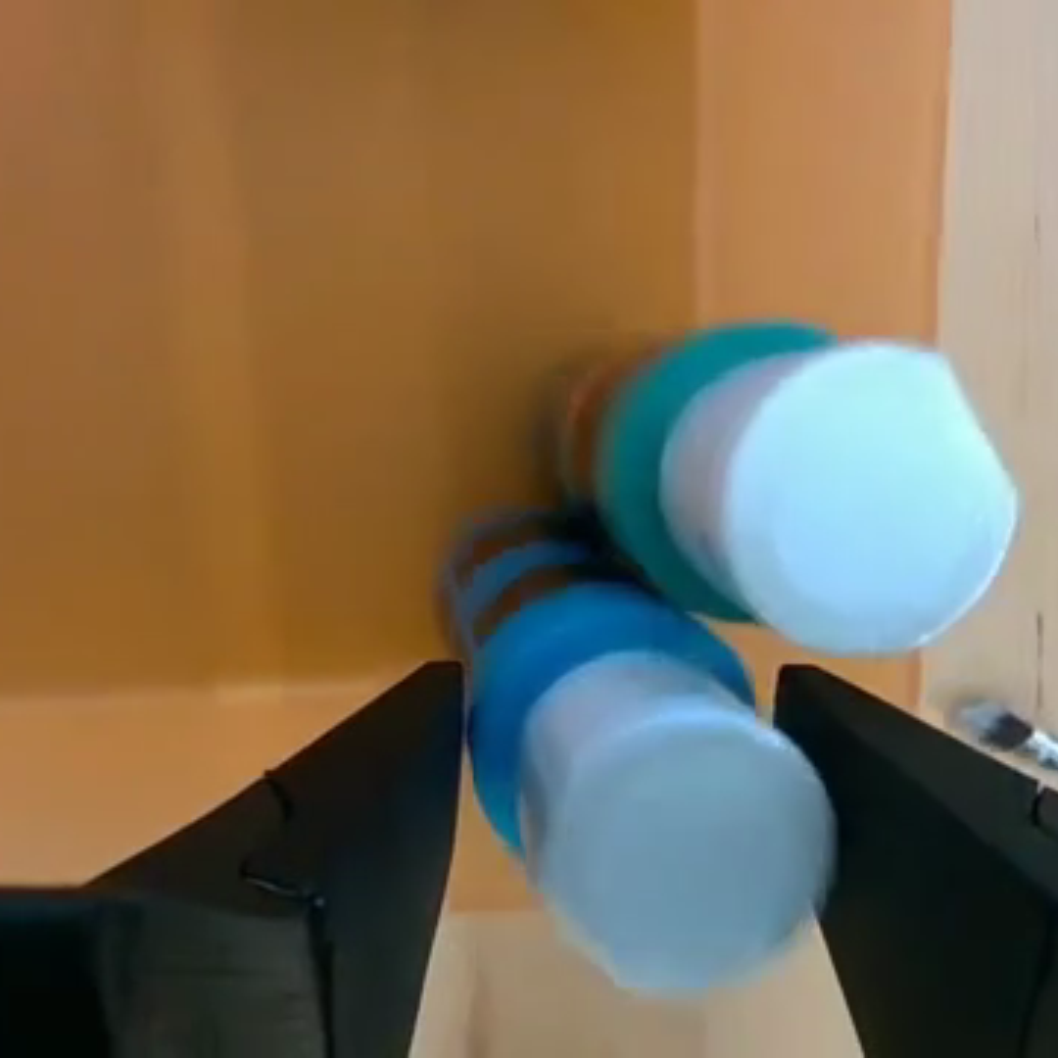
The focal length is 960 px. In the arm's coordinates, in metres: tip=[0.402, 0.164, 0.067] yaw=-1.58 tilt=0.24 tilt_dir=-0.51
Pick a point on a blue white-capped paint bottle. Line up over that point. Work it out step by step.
Blue white-capped paint bottle: pixel (645, 800)
Where the gripper would land: (616, 704)
Error right in the picture: about -0.003 m
Error up in the picture: about 0.002 m
Picture right, in the arm's axes = (cos(yaw), sin(yaw)) = (cos(-1.58), sin(-1.58)) = (-0.009, -1.000)
Picture up, in the arm's axes = (-sin(yaw), cos(yaw)) = (1.000, -0.009)
Move = error right * picture right + error up * picture up = -0.003 * (-0.009, -1.000) + 0.002 * (1.000, -0.009) = (0.002, 0.003) m
New position = tip + move = (0.402, 0.164) + (0.002, 0.003) = (0.404, 0.167) m
Length of the move = sqrt(0.002^2 + 0.003^2) = 0.004 m
Lined up already (within 0.02 m)? 0.004 < 0.02, so yes
